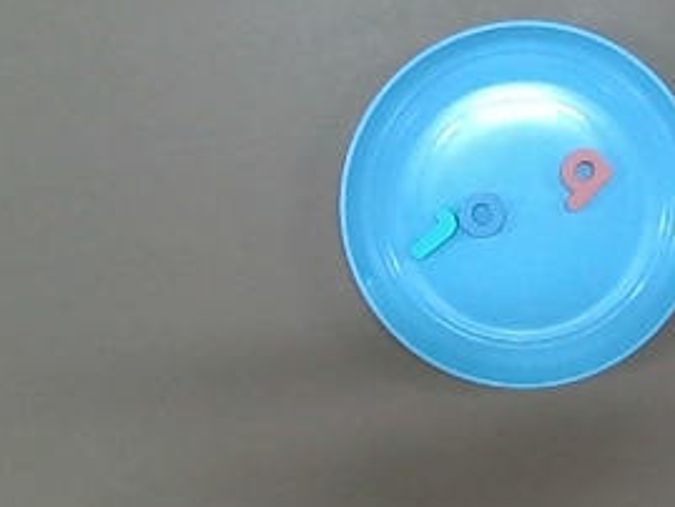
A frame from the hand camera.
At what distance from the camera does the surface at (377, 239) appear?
Roughly 53.5 cm from the viewpoint.

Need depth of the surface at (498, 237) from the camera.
53.3 cm, roughly.

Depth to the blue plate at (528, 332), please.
The depth is 53.3 cm.

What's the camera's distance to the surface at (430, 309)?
I'd say 53.6 cm.

